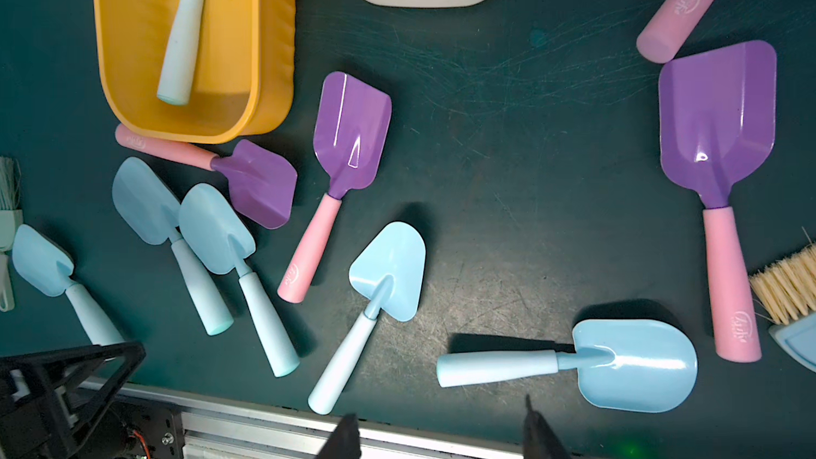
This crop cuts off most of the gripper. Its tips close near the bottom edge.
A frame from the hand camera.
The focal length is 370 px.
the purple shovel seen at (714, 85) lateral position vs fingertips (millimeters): 188 to the right
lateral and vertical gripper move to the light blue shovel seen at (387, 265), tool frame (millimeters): 44 to the left / 85 down
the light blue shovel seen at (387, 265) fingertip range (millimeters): 243
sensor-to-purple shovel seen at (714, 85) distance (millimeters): 248
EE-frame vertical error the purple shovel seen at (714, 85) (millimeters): 61 up
